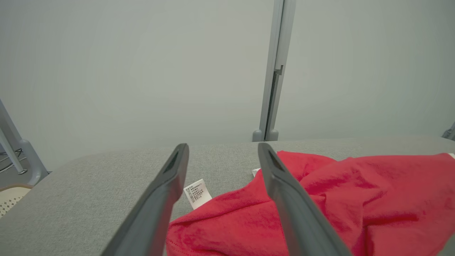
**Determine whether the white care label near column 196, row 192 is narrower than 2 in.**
Yes

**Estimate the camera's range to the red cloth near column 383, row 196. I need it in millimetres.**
Maybe 212 mm.

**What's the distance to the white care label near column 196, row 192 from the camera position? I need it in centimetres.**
The depth is 21.1 cm.

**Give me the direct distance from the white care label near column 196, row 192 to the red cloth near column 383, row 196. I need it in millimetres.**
Approximately 233 mm.

